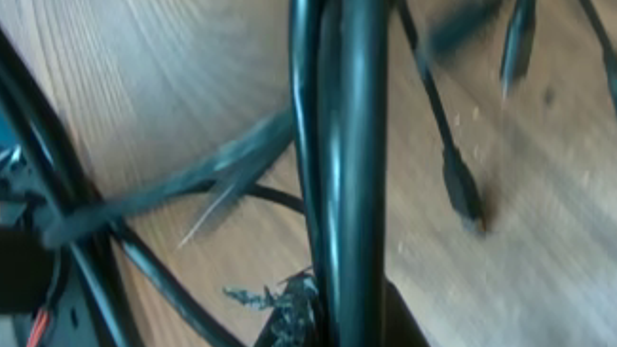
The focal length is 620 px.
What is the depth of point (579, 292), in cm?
26.7
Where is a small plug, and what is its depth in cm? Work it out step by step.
Pixel: (460, 181)
Edge pixels: (445, 149), (478, 232)
Apparent size = sqrt((478 - 445)^2 + (232 - 149)^2) = 89 px
Physical size: about 4.5 cm
Depth = focal length * physical size / apparent size = 620 * 4.5 / 89 = 31.3 cm
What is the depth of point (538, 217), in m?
0.286
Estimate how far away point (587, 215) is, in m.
0.274
